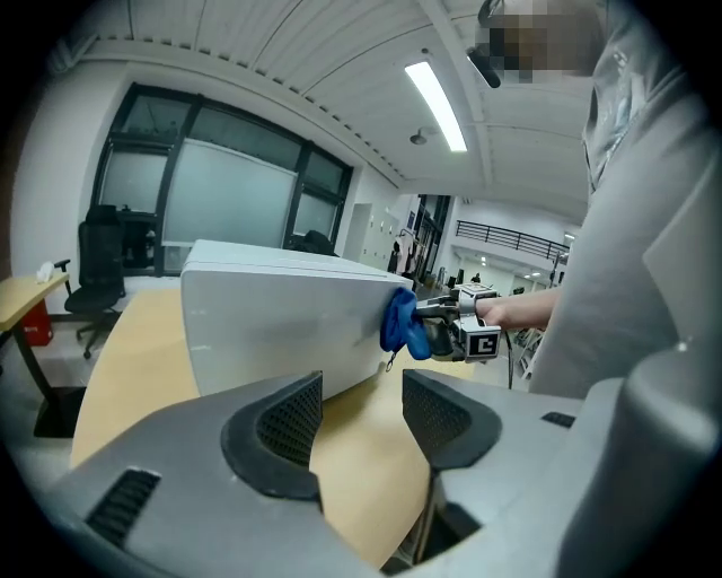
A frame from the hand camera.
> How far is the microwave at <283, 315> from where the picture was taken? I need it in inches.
7.0 inches.
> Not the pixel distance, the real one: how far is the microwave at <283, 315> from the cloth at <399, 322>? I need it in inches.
8.4 inches.
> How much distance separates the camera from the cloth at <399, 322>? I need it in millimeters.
317 millimeters.
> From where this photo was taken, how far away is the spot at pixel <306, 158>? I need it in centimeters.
225.3 centimeters.
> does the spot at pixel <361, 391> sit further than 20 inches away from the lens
Nope.
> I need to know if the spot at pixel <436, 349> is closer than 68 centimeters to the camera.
Yep.
